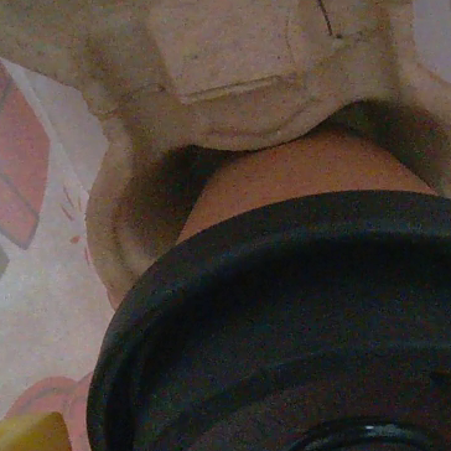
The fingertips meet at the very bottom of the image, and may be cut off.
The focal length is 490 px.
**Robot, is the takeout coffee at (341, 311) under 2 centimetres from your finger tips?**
nope

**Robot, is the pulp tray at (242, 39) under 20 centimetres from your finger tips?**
yep

